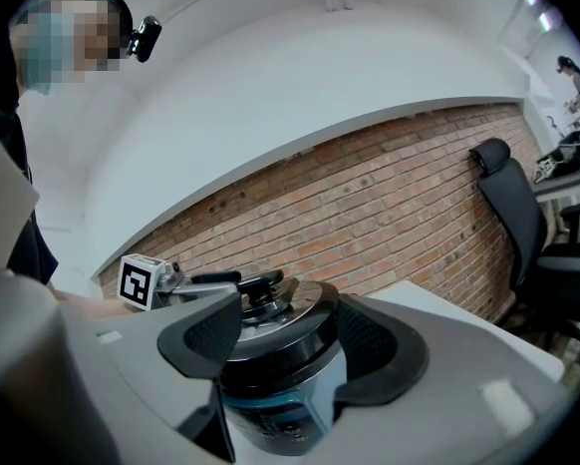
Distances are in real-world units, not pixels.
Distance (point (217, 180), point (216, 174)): 2.6 centimetres
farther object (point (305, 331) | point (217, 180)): point (217, 180)
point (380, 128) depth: 57.3 centimetres
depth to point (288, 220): 64.8 centimetres
